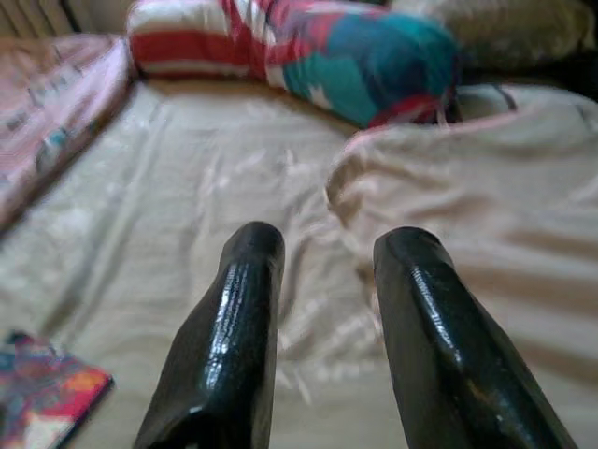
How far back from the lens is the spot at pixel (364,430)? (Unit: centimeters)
about 36 centimeters
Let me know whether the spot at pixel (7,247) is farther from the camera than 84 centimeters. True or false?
false
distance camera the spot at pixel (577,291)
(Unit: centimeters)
about 33 centimeters
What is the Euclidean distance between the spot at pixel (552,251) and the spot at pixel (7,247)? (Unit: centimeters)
about 73 centimeters
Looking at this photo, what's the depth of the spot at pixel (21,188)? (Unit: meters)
about 0.64 meters
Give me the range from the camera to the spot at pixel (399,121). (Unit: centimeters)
about 66 centimeters
